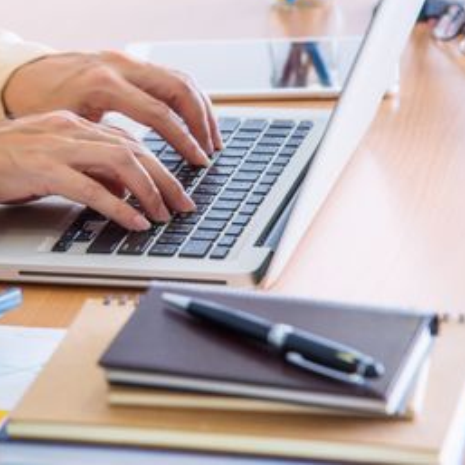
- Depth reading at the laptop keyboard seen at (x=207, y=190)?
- Around 1.85 m.
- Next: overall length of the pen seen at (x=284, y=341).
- Around 0.13 m.
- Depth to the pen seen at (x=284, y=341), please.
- Around 1.43 m.
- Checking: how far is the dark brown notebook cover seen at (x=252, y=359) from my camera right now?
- Around 1.44 m.
